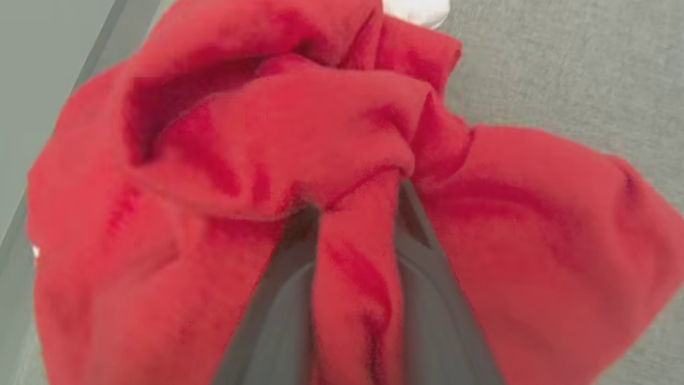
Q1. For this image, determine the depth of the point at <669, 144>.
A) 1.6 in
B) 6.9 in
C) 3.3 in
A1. B) 6.9 in

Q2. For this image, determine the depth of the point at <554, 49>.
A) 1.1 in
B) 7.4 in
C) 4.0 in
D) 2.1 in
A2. B) 7.4 in

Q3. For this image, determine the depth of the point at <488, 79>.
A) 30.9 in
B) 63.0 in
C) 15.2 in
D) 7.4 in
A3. D) 7.4 in

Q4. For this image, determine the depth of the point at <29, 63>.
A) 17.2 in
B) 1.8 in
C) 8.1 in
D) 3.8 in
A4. A) 17.2 in

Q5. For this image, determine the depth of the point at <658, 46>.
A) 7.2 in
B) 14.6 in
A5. A) 7.2 in

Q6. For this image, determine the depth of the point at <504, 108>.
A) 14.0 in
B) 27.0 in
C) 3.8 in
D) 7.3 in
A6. D) 7.3 in

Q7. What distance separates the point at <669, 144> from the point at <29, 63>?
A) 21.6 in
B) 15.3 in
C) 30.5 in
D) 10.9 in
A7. A) 21.6 in

